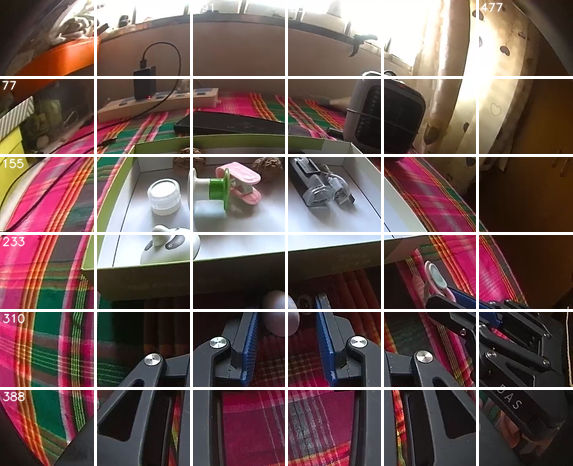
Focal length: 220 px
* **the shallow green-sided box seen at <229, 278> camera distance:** 11.6 centimetres
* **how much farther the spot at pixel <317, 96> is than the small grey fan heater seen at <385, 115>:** 23.9 centimetres
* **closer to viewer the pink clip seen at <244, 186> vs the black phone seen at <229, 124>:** the pink clip
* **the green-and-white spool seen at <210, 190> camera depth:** 15.4 centimetres
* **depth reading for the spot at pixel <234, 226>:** 16.5 centimetres
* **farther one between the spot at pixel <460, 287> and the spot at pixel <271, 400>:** the spot at pixel <460, 287>
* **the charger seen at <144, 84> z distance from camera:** 26.6 centimetres
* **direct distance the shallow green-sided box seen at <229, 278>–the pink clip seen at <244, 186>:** 8.1 centimetres
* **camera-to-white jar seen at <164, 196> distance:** 14.6 centimetres
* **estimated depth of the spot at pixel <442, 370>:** 5.3 centimetres
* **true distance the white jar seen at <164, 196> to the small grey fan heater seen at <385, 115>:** 30.0 centimetres
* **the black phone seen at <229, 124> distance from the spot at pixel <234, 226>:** 18.5 centimetres
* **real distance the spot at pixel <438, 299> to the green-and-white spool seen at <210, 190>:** 18.4 centimetres
